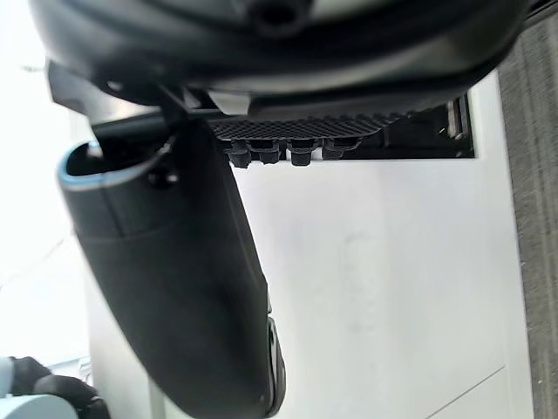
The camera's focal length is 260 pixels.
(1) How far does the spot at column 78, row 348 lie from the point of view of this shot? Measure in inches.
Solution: 26 in
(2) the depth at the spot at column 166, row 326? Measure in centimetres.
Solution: 6 cm
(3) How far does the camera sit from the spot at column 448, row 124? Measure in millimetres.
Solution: 509 mm
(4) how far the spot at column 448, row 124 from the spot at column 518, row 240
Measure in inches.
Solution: 12 in
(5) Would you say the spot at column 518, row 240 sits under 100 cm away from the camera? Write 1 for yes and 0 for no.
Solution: 1
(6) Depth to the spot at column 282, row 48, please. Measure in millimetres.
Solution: 44 mm
